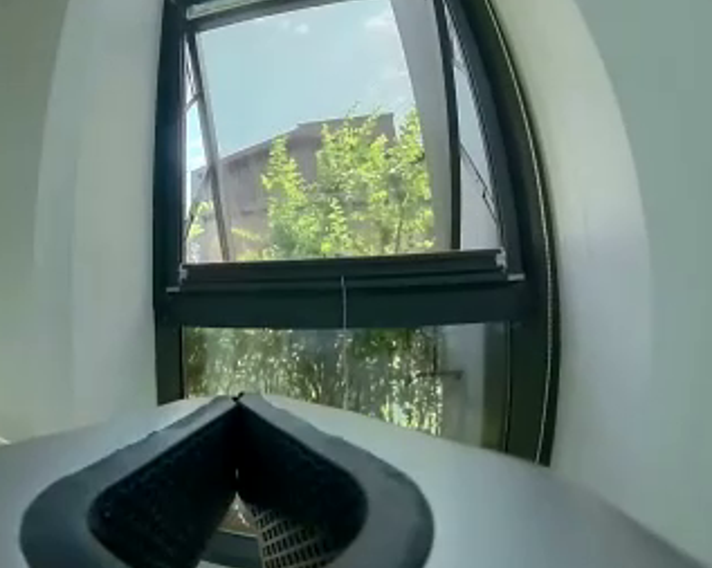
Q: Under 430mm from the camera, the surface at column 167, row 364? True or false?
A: False
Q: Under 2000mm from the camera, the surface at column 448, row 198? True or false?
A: True
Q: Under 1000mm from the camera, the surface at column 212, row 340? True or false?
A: True
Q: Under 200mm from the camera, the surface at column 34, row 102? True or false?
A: False
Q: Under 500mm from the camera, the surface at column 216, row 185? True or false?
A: False
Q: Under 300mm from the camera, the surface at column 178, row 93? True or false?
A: False
